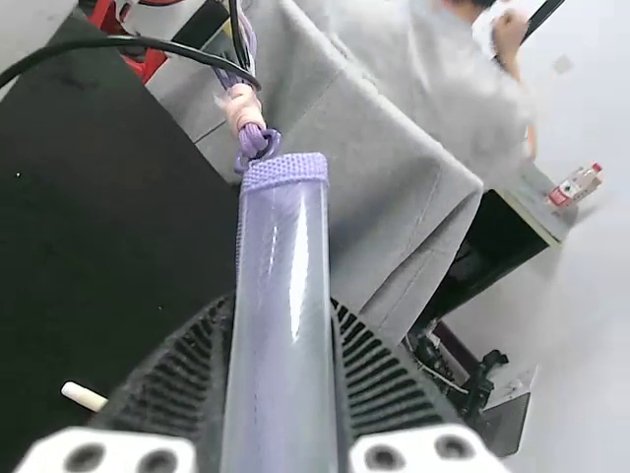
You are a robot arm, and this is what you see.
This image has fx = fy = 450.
> distance camera the spot at pixel <601, 28>
around 161 centimetres
> distance camera the spot at pixel <144, 414>
around 9 centimetres
> Depth of the spot at pixel <577, 127> from the viewer?
around 171 centimetres
> What's the depth of the spot at pixel <595, 40> in this frame?
around 164 centimetres
> Range to the spot at pixel <584, 163>?
around 170 centimetres
> Is the separation between the spot at pixel <572, 36> and the camera under 79 centimetres?
nope
> So is the spot at pixel <611, 87> further from the camera than 260 centimetres, would you say?
nope
> What's the as-the-crow-flies distance from the spot at pixel <144, 414> to the spot at pixel <601, 28>?
around 203 centimetres
